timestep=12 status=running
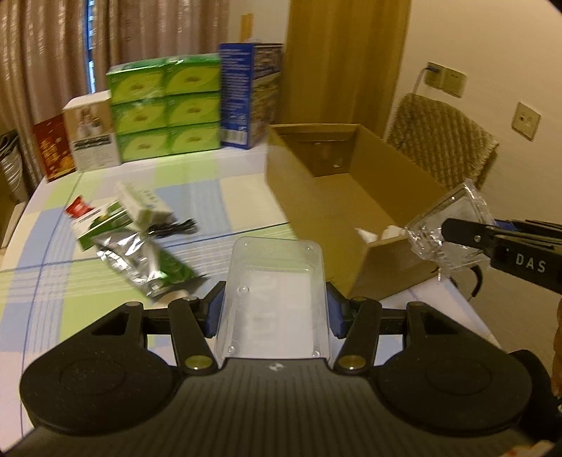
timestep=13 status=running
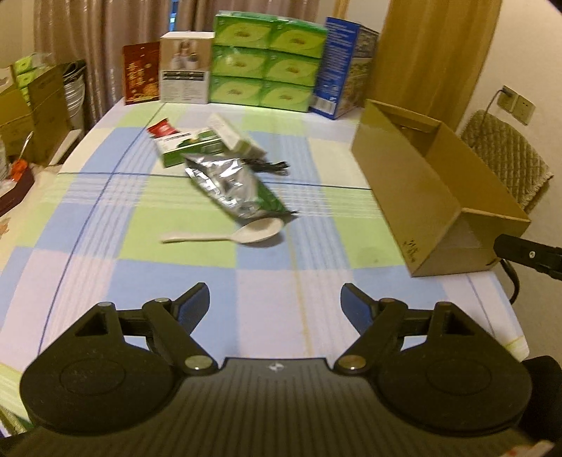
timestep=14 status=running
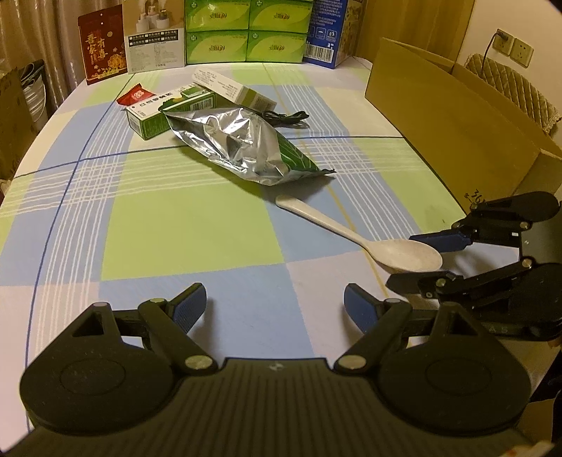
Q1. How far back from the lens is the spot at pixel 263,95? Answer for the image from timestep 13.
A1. 23.9 inches from the camera.

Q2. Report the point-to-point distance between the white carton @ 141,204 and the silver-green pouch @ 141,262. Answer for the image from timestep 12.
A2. Somewhere around 4.2 inches.

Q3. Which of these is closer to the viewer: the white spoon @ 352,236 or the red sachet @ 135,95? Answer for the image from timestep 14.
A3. The white spoon is closest.

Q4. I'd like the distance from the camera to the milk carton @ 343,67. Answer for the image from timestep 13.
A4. It's about 21.5 inches away.

